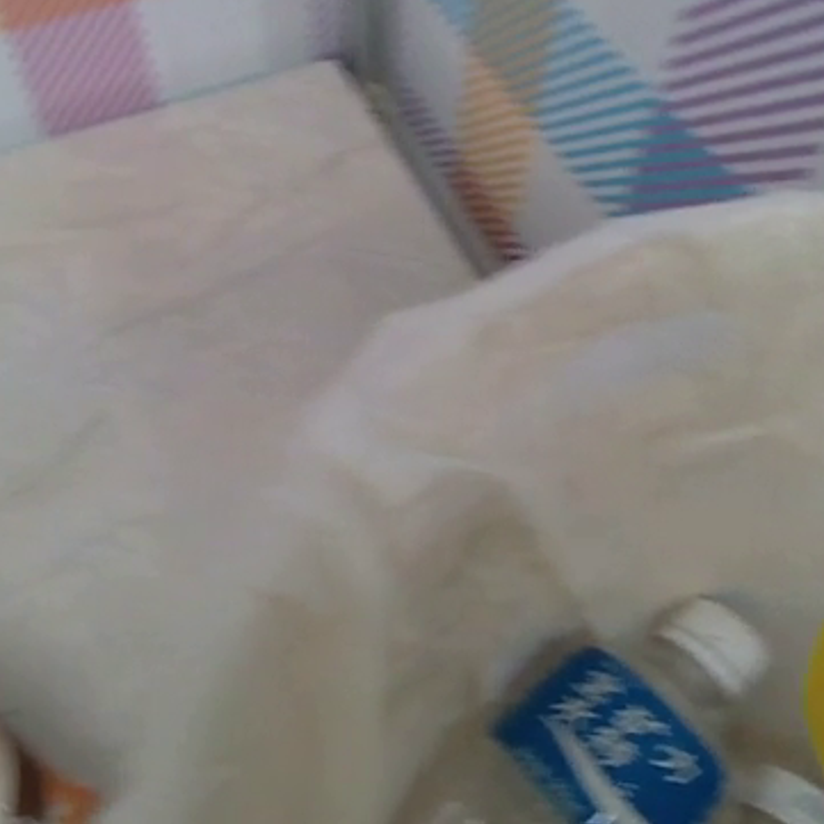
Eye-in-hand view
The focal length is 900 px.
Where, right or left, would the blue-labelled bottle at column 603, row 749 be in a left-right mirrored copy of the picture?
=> Left.
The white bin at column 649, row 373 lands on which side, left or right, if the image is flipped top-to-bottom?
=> Right.
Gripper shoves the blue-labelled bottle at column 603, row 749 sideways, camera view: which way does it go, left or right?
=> Right.
